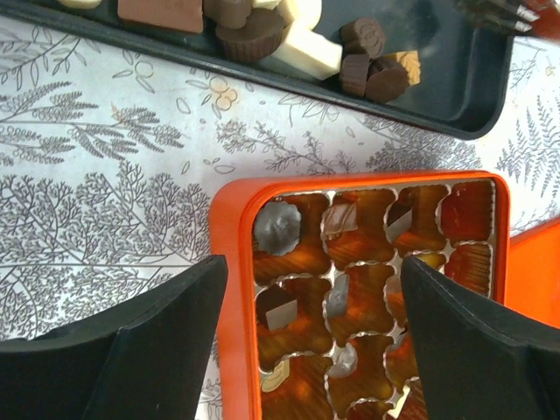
1. In a left-right mirrored copy of this photo, which side shows the black tray @ (452, 105), right or left?
A: left
B: right
A
2. Assuming grippers parked at each side edge of the image and the closer one picks things up, will the left gripper pick up the black tray @ (452, 105)?
A: no
B: yes
A
